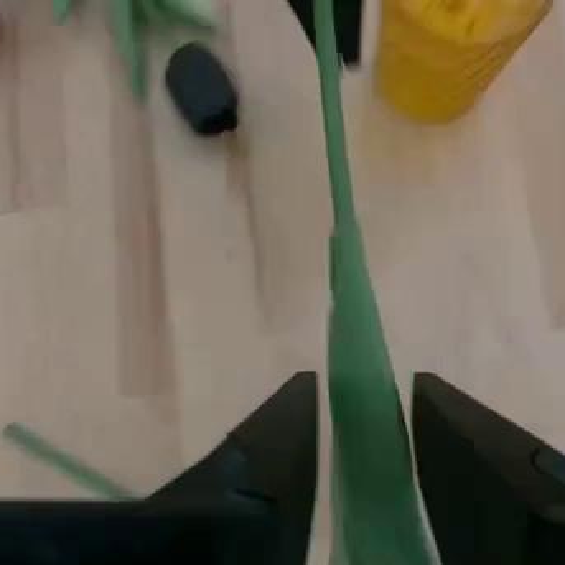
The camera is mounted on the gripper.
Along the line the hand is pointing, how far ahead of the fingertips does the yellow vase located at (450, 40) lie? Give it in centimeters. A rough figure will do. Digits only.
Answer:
14
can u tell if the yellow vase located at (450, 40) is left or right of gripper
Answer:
right
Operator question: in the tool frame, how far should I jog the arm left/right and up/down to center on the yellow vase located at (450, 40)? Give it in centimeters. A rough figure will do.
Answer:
right by 4, then up by 8
